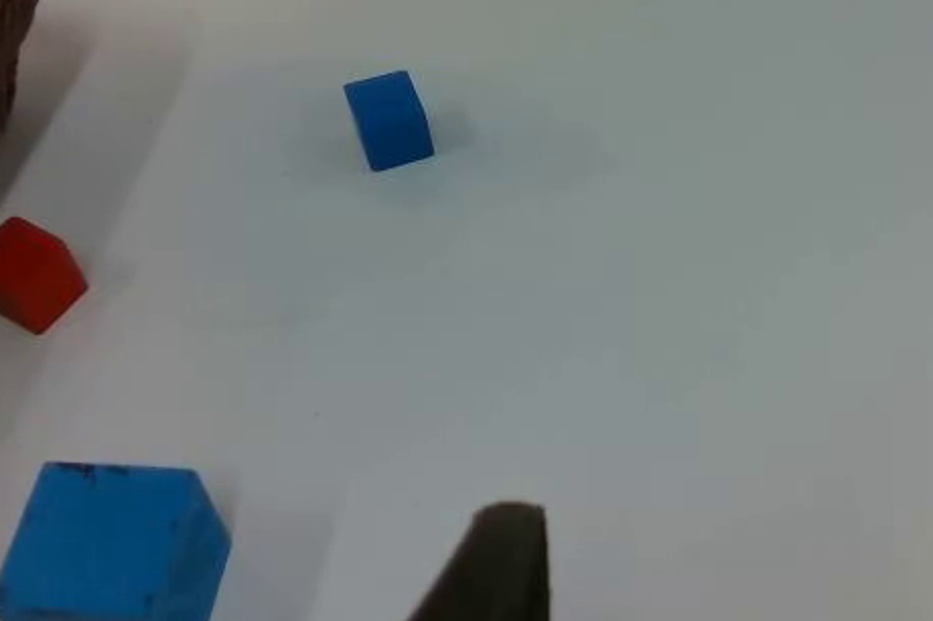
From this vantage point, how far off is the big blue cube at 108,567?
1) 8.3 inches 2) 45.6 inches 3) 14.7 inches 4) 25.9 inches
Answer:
3
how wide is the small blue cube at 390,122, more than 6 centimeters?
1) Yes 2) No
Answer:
2
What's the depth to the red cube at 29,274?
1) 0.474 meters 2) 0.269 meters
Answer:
1
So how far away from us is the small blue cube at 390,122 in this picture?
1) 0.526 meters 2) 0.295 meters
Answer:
1
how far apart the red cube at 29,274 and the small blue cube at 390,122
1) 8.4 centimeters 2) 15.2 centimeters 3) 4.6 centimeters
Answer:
2
